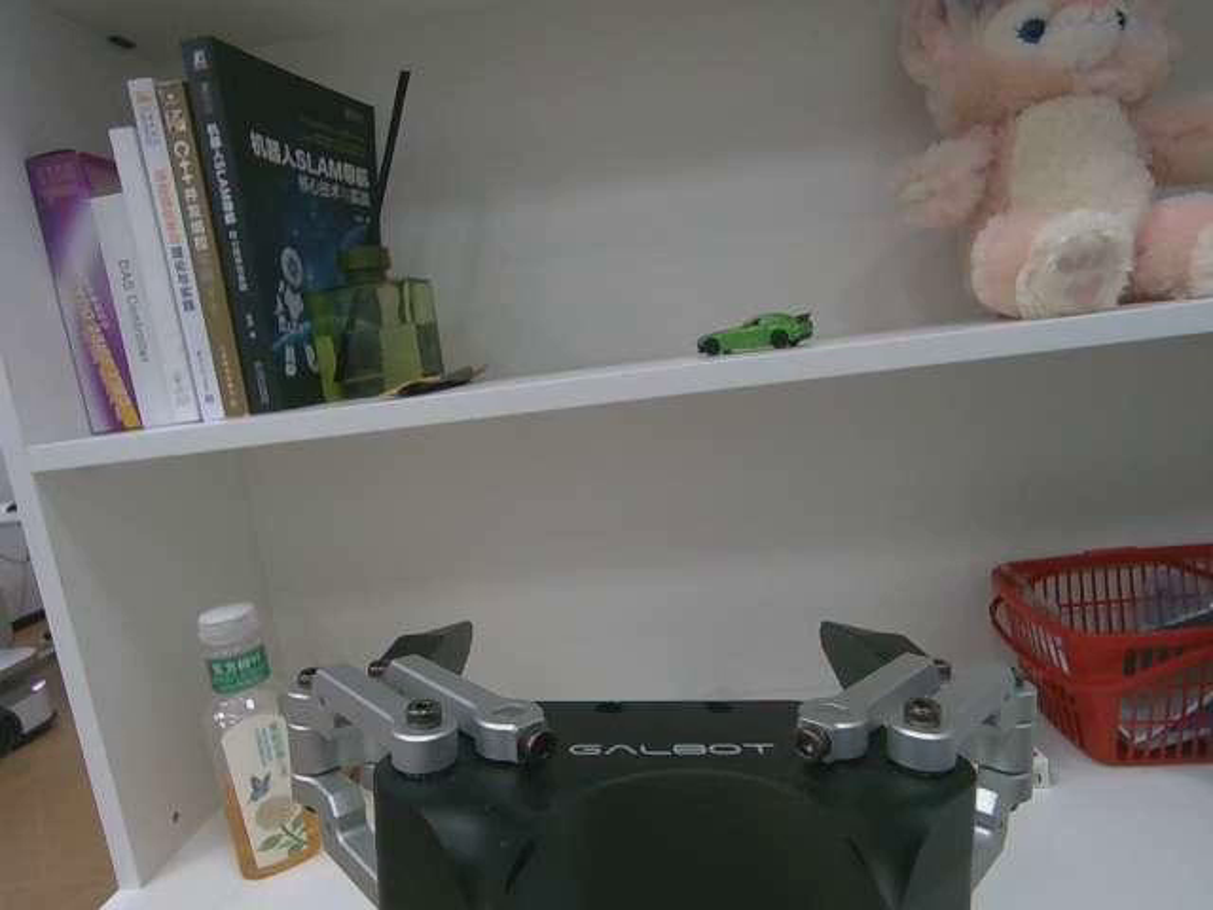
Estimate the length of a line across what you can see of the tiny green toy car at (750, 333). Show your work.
Physical size ≈ 7.9 cm
Edges: (701, 339), (814, 327)
Apparent size = √((814 - 701)² + (339 - 327)²) = 114 px
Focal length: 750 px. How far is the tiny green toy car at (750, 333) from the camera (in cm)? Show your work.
Depth = focal length × physical size / apparent size = 750 × 7.9 / 114 = 52.0 cm
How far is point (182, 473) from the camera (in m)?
0.668
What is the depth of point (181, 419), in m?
0.555
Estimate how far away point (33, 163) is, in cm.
53.5
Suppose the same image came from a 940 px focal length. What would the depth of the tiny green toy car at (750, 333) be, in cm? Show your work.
Depth = focal length × physical size / apparent size = 940 × 7.9 / 114 = 65.1 cm
